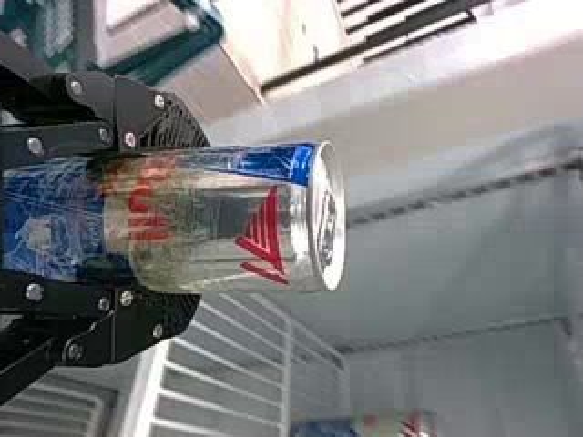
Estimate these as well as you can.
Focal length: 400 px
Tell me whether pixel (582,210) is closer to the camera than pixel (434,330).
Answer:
yep
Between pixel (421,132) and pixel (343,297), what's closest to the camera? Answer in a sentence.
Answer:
From the camera's viewpoint, the closer of pixel (421,132) and pixel (343,297) is pixel (421,132).
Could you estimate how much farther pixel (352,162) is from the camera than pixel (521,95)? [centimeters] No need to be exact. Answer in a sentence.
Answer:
Relative to pixel (521,95), pixel (352,162) is further back by 5 centimetres.
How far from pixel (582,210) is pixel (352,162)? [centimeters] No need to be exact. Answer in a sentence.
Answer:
From pixel (352,162) to pixel (582,210) it is 17 centimetres.
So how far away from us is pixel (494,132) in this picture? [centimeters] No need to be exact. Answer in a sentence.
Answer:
From the viewpoint of this photo, pixel (494,132) is 22 centimetres away.
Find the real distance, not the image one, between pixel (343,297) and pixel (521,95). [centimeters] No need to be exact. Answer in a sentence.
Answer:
The segment joining pixel (343,297) and pixel (521,95) has a length of 26 centimetres.
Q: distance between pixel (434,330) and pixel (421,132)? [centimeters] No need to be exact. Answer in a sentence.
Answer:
From pixel (434,330) to pixel (421,132) it is 32 centimetres.
